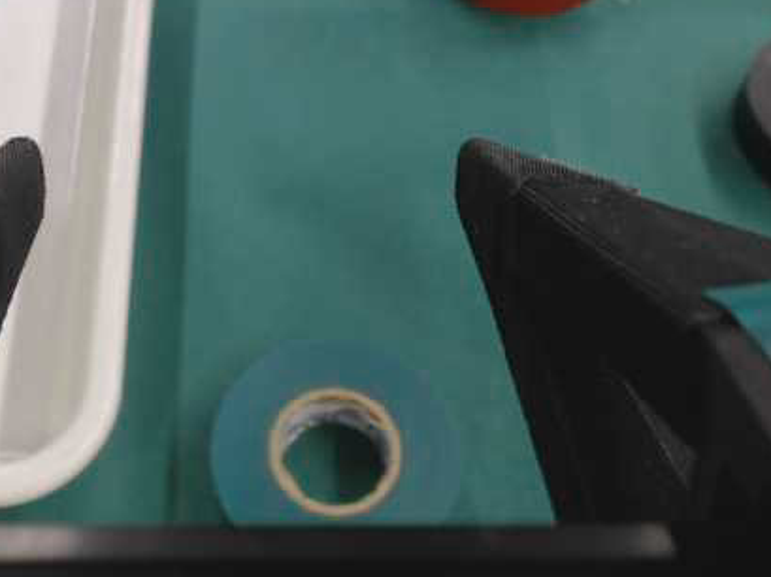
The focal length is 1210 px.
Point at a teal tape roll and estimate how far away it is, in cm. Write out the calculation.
Location: (310, 383)
Endpoints: (213, 433), (453, 433)
Apparent size = 453 - 213 = 240 px
True size ≈ 7.0 cm
Distance = focal length × true size / apparent size = 1210 × 7.0 / 240 = 35.3 cm
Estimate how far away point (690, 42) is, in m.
0.458
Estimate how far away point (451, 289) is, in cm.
39.7
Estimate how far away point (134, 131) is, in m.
0.388
